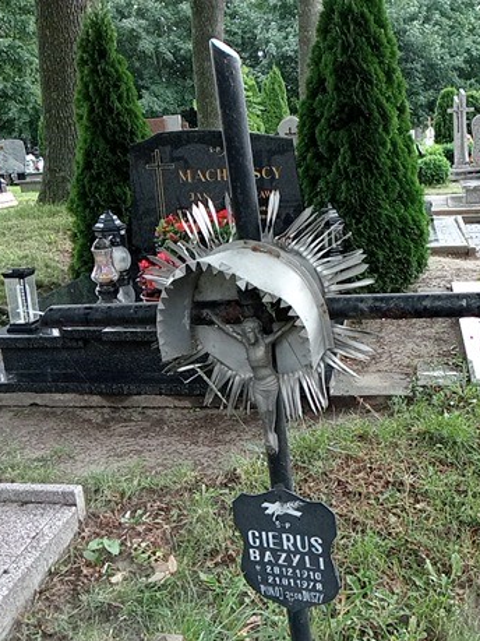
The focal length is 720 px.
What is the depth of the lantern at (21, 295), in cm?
360.0
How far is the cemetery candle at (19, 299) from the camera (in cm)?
360.0
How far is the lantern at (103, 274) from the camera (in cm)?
395.0
